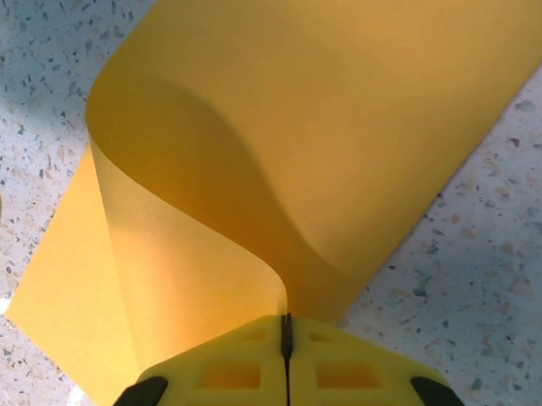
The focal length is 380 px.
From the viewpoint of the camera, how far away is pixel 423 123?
90mm

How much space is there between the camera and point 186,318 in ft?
0.365

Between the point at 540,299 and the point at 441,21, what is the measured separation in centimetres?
6.9

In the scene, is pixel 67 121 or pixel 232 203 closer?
pixel 232 203

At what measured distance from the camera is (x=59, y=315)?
0.138m

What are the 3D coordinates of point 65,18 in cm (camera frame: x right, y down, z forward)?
(-6.7, -6.0, 12.3)

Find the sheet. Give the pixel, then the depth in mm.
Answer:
[358,104], 94 mm

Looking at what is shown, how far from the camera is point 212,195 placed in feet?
0.356

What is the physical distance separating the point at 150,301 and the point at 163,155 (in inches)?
1.73

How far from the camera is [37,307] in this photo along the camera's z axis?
0.141 m

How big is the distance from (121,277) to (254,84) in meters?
0.074

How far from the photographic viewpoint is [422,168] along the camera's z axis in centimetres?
9.1

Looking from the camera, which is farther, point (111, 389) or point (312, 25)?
point (111, 389)

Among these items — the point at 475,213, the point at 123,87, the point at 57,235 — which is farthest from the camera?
the point at 57,235

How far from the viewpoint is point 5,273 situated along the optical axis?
0.145 metres

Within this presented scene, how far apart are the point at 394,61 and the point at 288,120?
3.0 centimetres

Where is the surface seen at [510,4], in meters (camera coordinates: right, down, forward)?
(0.053, -0.044, 0.081)

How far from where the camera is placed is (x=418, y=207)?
9.3 cm

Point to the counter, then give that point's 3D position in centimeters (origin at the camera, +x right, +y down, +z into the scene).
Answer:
(494, 250), at (5.4, 1.1, 8.9)
